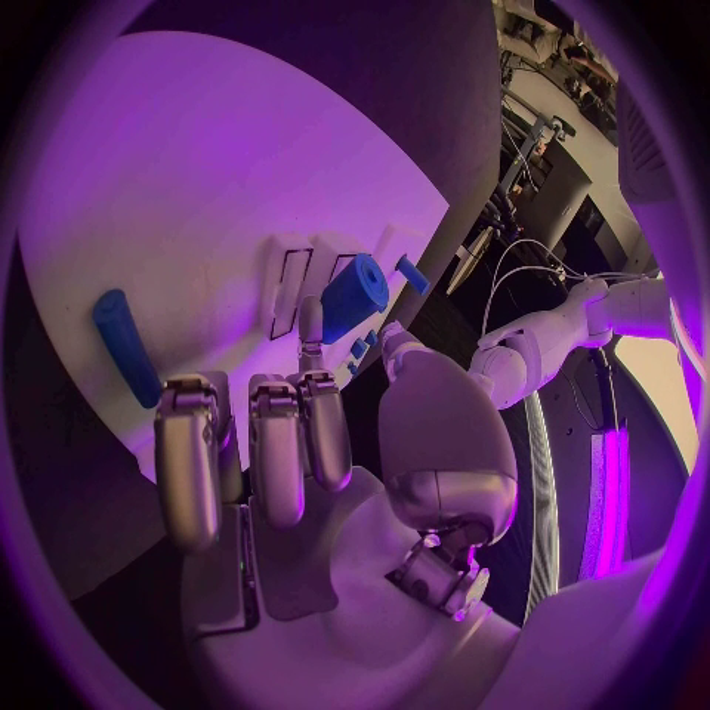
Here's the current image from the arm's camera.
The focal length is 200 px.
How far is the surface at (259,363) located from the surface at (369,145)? 151 mm.
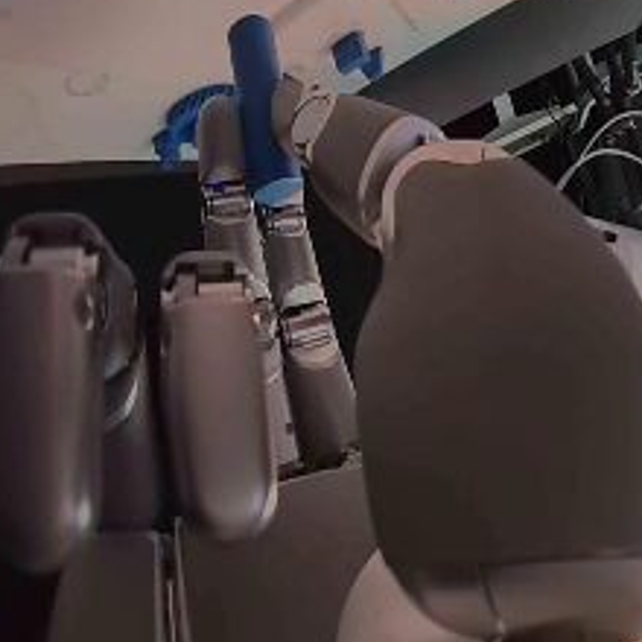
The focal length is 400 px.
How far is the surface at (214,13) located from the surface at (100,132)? 117 mm.
